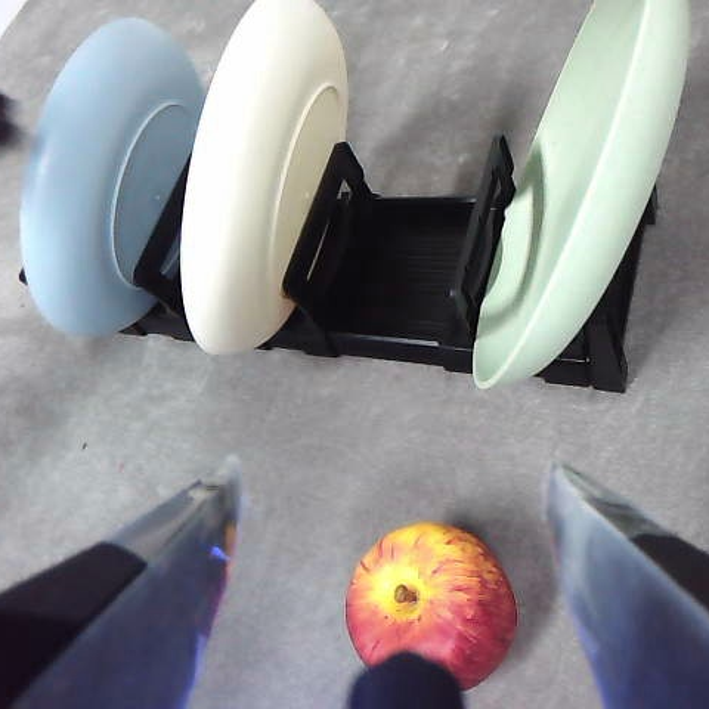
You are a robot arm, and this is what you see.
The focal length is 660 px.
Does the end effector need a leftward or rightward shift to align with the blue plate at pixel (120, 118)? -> Left.
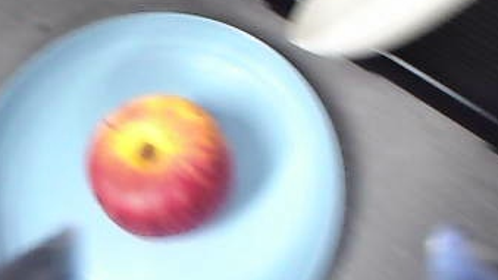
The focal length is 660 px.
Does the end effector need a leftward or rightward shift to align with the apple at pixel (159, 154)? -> Left.
